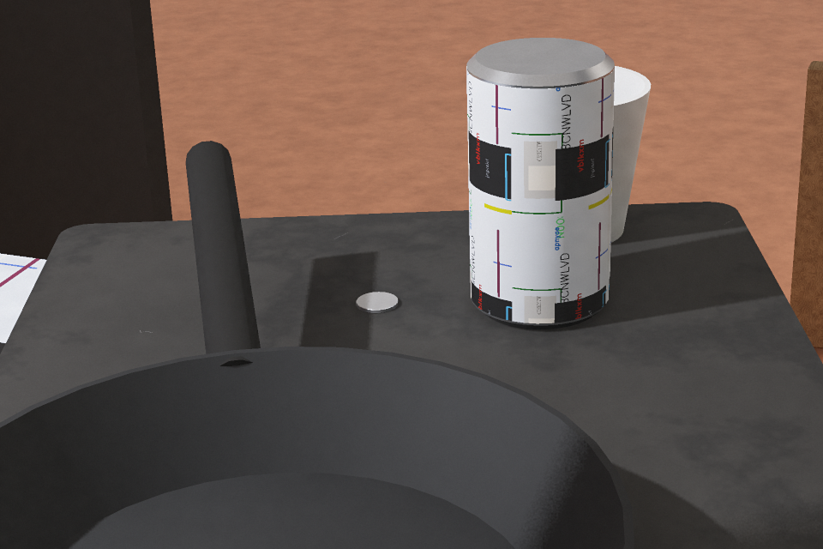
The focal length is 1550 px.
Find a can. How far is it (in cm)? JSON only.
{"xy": [540, 180], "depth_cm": 68.1}
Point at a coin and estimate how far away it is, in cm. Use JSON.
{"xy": [377, 302], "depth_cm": 74.3}
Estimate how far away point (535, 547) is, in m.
0.54
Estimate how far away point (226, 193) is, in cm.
70.6
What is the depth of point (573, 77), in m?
0.67
